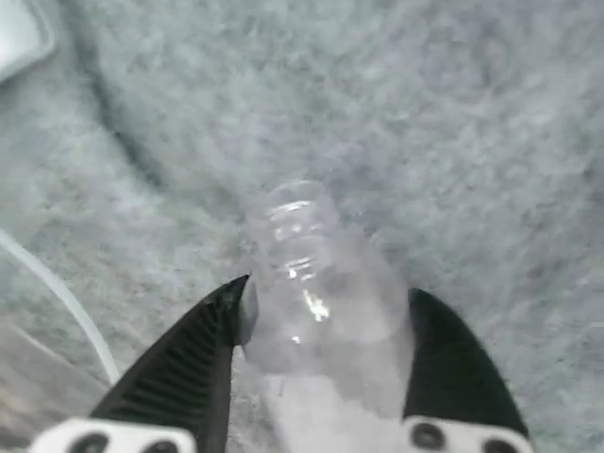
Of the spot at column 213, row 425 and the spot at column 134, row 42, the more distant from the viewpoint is the spot at column 134, row 42.
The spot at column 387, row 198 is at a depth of 12 cm.
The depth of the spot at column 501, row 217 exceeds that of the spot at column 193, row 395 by 3 cm.
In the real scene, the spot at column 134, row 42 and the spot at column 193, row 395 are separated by 9 cm, point to point.
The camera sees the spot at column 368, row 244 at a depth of 13 cm.
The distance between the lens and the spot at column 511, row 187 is 11 cm.
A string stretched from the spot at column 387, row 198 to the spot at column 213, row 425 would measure 7 cm.
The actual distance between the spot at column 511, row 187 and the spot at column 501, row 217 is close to 1 cm.
